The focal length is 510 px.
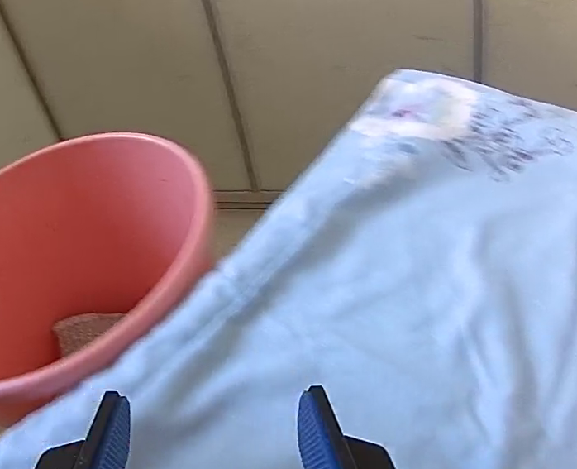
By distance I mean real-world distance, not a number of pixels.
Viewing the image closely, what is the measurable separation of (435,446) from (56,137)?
965mm

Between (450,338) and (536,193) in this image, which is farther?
(536,193)

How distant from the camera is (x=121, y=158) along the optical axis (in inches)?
14.19

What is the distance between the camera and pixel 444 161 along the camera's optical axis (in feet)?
0.95

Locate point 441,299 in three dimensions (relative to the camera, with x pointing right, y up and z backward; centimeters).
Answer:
(7.1, -2.9, -22.6)

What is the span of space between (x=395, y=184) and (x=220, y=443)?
0.17 m

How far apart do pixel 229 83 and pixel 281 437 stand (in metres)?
0.71

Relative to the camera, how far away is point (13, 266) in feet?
1.22

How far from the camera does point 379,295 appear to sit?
0.23 m

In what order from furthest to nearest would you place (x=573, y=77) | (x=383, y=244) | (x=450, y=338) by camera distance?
(x=573, y=77), (x=383, y=244), (x=450, y=338)

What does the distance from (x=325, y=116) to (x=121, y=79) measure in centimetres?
36.1

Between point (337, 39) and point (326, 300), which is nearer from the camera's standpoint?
point (326, 300)

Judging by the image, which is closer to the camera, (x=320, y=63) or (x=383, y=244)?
(x=383, y=244)

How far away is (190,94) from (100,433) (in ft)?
2.64

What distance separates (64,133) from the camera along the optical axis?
94.5 centimetres

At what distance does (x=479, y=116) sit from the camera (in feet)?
1.01

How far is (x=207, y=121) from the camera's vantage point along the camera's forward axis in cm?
87.0

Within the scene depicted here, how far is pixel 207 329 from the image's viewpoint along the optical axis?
0.22 meters

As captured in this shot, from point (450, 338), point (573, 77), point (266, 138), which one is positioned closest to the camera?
point (450, 338)

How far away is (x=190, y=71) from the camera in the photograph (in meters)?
0.80

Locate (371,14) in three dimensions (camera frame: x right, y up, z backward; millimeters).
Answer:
(127, 317, -683)

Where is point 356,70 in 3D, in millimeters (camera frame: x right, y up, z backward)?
(110, 251, -754)

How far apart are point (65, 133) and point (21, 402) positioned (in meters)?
0.85
